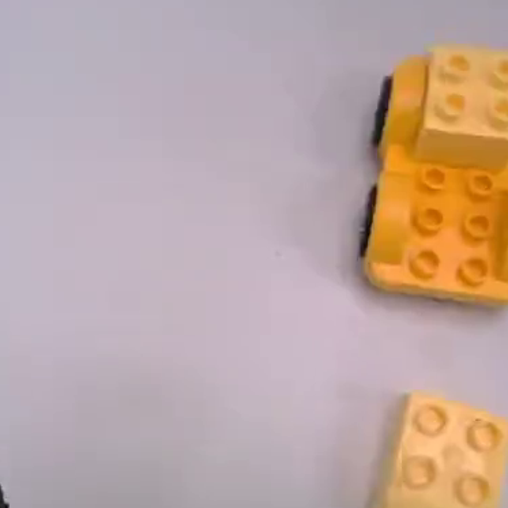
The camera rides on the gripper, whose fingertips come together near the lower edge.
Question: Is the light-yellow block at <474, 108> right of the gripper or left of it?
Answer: right

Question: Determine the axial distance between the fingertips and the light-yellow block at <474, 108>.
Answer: 11.2 cm

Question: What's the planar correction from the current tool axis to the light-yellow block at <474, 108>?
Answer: 6.9 cm right and 5.2 cm up

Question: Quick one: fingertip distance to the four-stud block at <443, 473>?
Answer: 8.1 cm

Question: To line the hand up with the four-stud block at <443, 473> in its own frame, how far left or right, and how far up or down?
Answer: 5.3 cm right and 4.1 cm down

